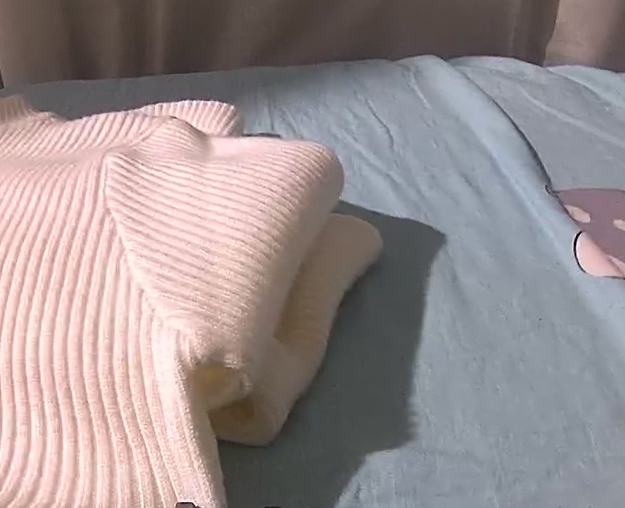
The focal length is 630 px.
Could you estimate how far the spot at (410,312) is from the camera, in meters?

0.252 m

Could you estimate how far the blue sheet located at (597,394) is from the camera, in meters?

0.215 m

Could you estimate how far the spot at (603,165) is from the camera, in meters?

0.348 m

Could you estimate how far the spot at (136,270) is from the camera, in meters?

0.197 m

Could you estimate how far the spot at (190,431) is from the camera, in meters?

0.157 m

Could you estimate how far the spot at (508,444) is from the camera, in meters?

0.200 m

